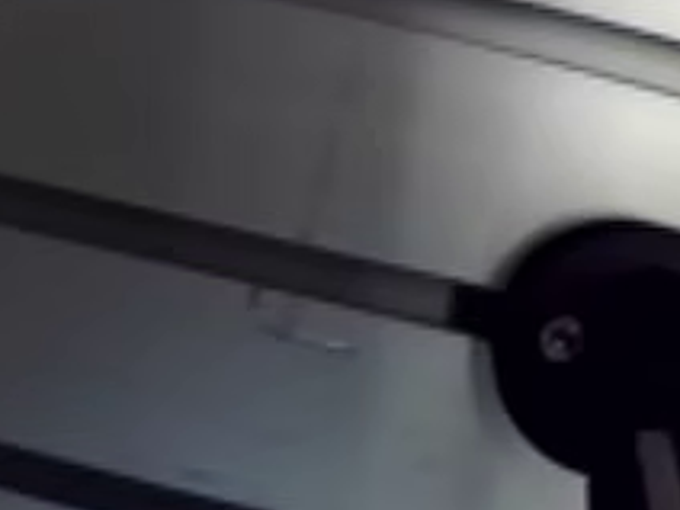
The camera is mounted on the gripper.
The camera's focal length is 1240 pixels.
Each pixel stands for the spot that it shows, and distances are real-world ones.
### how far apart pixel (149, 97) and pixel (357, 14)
around 3.9 centimeters

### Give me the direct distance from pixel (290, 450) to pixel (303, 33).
around 7.4 centimeters

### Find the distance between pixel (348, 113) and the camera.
around 21.3 centimeters

